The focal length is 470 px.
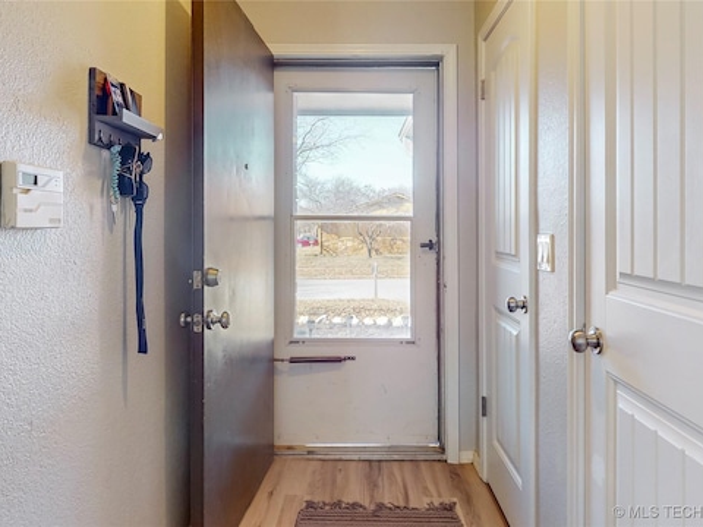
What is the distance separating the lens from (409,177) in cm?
230

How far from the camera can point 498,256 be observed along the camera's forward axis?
6.25ft

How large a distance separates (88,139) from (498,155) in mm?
1438

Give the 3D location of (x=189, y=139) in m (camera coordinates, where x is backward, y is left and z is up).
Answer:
(-1.69, 0.58, 0.44)

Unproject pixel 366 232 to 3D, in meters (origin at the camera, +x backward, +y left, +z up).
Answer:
(-2.30, -0.08, 0.16)

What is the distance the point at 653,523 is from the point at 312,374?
1639mm

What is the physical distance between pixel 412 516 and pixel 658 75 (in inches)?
65.7

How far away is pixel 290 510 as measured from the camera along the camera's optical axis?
6.17 ft

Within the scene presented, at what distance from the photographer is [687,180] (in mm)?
773

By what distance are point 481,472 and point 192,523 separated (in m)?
1.24

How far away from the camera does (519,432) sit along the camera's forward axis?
1650 mm

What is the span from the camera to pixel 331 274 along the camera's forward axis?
2.31 metres

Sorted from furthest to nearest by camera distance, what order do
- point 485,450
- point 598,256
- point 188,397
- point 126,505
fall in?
point 485,450, point 188,397, point 126,505, point 598,256

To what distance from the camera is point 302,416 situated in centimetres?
231

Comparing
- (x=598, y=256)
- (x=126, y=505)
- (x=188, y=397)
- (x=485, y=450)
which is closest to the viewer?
(x=598, y=256)

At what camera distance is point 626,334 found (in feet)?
3.18

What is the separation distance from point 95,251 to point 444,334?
1551mm

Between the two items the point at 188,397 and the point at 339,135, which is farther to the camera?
the point at 339,135

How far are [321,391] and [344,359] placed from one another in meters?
0.20

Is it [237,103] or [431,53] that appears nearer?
[237,103]

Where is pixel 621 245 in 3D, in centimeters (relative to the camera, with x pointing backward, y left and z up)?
(-99, -59, 4)

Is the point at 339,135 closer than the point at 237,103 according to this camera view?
No

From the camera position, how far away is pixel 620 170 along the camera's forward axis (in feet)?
3.26
